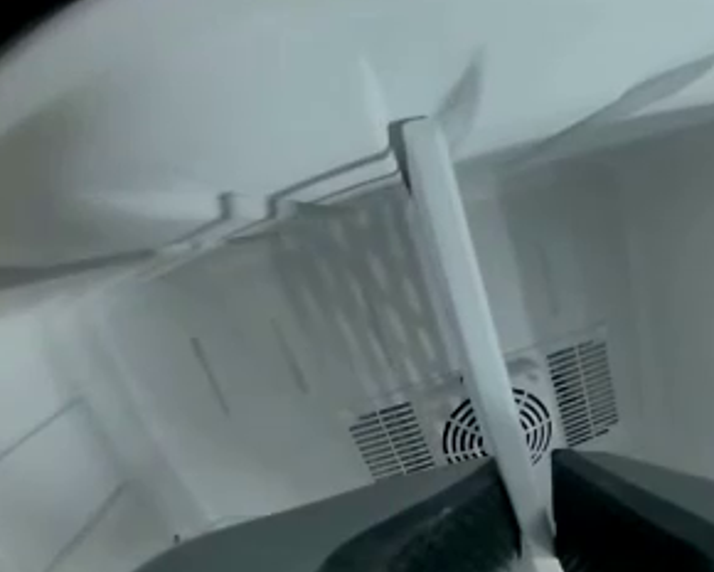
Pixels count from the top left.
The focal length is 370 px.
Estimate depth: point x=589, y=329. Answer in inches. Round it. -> Around 8 inches.
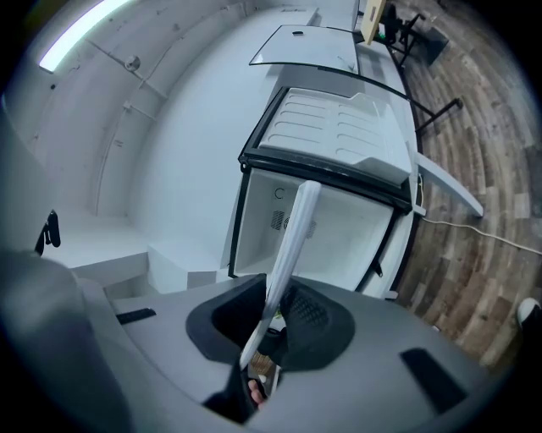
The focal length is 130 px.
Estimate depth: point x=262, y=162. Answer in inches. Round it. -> Around 11 inches.
